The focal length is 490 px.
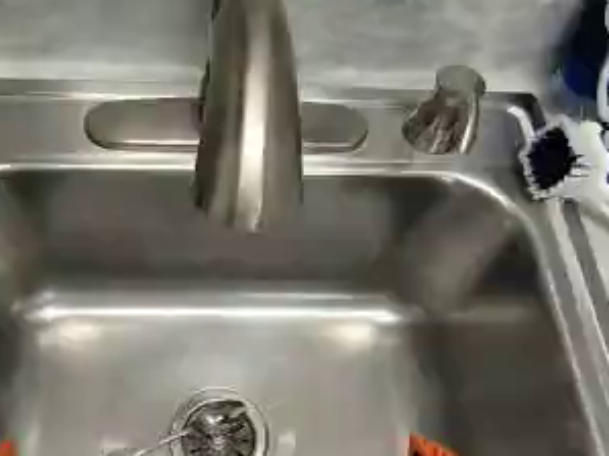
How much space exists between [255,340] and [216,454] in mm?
143

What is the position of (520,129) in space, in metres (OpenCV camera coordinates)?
(0.202, -0.088, 0.551)

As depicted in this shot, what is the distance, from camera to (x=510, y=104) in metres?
0.569

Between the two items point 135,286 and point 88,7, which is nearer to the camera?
point 88,7

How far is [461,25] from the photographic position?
0.536 metres

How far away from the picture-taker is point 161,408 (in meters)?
0.514

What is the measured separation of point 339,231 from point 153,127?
8.41 inches

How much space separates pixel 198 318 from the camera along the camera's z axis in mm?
574

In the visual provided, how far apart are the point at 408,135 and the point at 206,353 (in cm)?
31.0

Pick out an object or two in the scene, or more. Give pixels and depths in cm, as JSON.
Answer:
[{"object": "small spoon", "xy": [159, 446], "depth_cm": 49.0}, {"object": "steel sink", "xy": [333, 420], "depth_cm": 54.7}, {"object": "faucet", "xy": [251, 96], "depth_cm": 22.1}]

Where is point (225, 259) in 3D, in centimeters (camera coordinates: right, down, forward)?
(-8.9, 3.5, 55.5)

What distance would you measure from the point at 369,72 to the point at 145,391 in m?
0.412

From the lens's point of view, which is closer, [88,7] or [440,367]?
[88,7]

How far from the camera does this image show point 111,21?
0.468 metres

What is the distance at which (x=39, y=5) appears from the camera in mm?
446

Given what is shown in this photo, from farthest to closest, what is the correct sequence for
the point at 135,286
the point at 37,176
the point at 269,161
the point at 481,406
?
1. the point at 135,286
2. the point at 481,406
3. the point at 37,176
4. the point at 269,161

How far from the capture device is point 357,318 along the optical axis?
0.627m

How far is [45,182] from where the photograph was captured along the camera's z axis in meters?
0.434
